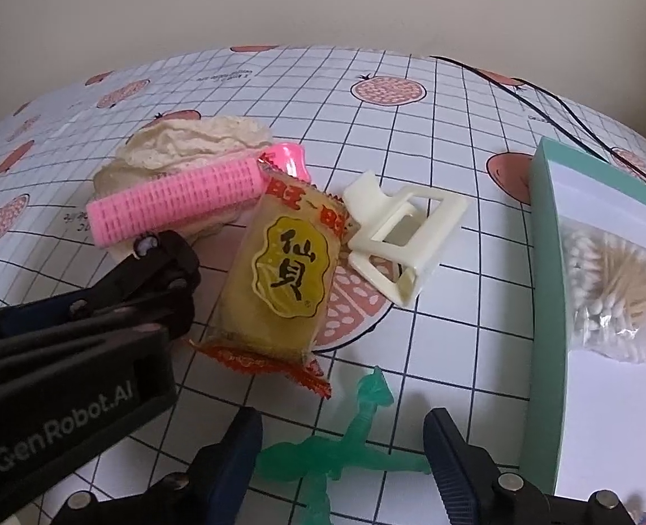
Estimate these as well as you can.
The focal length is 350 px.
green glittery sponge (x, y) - not in this picture
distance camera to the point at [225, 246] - 0.174 m
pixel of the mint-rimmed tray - [545, 274]
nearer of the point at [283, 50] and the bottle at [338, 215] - not in the image
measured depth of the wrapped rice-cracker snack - 0.117 m
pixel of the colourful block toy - no colourful block toy in view
